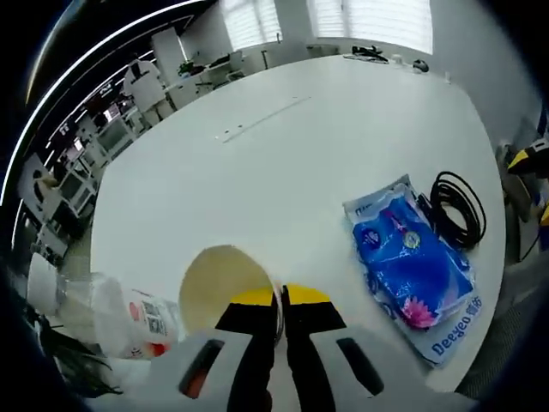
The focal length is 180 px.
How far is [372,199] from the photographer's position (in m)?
0.18

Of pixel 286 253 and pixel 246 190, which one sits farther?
pixel 246 190

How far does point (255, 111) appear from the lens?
0.44 m

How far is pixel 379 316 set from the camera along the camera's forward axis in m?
0.13

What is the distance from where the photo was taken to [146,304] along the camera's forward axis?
0.09m

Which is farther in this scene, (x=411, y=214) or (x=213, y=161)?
(x=213, y=161)

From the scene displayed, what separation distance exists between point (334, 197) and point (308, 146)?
0.398 ft

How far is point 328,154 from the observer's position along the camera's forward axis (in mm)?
280

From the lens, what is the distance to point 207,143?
38.1 cm

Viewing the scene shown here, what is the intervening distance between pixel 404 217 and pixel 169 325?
8.72 inches

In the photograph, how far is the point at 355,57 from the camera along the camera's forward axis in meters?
0.98

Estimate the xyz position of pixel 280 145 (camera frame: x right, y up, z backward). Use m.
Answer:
(-0.001, 0.108, -0.316)

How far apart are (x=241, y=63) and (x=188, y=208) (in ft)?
10.55

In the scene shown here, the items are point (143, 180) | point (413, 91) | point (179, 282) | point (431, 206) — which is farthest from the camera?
point (413, 91)

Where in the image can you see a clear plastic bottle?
(111,315)

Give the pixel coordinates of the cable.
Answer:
[458, 209]

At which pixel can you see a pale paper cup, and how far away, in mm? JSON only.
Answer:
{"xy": [221, 281], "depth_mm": 102}

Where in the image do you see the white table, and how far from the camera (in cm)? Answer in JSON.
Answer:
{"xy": [283, 163], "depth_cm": 28.4}

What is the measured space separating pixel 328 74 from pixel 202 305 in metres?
0.87

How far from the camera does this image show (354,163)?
25.8cm

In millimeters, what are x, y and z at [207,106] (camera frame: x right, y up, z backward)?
(-283, 379, -586)
